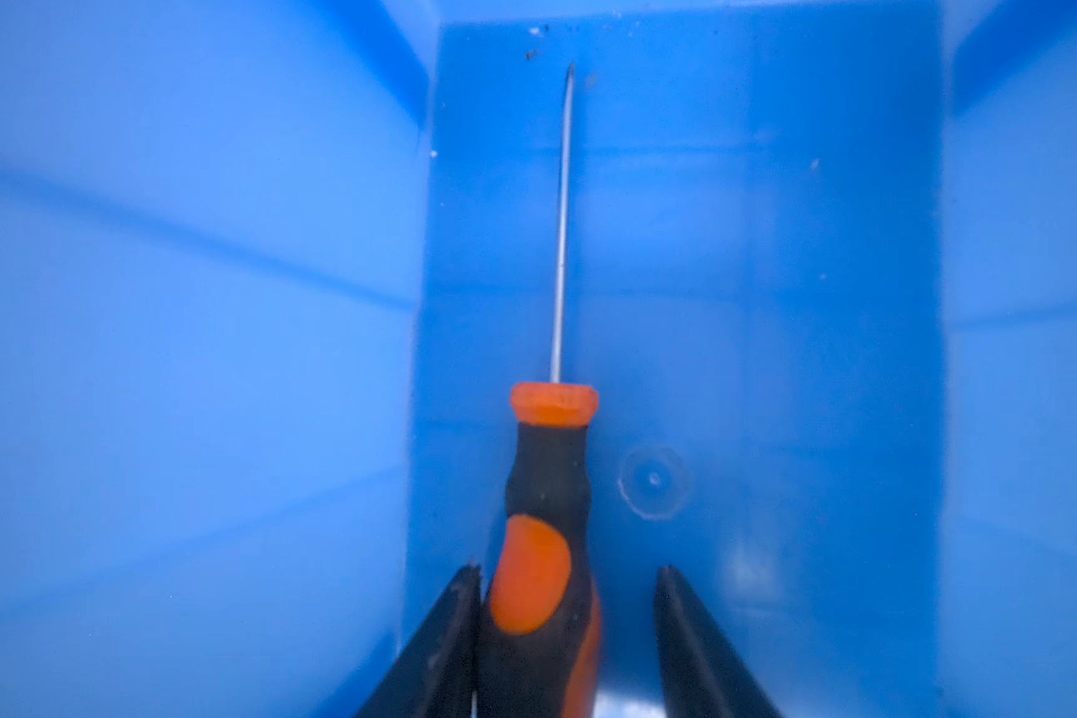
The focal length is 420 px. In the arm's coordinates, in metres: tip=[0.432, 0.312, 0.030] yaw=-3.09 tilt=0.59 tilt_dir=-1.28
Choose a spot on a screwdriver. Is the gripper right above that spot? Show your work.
Screwdriver: pixel (548, 496)
Where the gripper would land: (569, 588)
Error right in the picture: about -0.003 m
Error up in the picture: about 0.021 m
Picture right, in the arm's axes = (cos(yaw), sin(yaw)) = (cos(-3.09), sin(-3.09)) = (-0.999, -0.052)
Picture up, in the arm's axes = (-sin(yaw), cos(yaw)) = (0.052, -0.999)
Move = error right * picture right + error up * picture up = -0.003 * (-0.999, -0.052) + 0.021 * (0.052, -0.999) = (0.004, -0.021) m
New position = tip + move = (0.432, 0.312) + (0.004, -0.021) = (0.436, 0.291) m
Length of the move = sqrt(0.004^2 + (-0.021)^2) = 0.021 m
Lined up (within 0.02 m)? 0.021 >= 0.02, so no
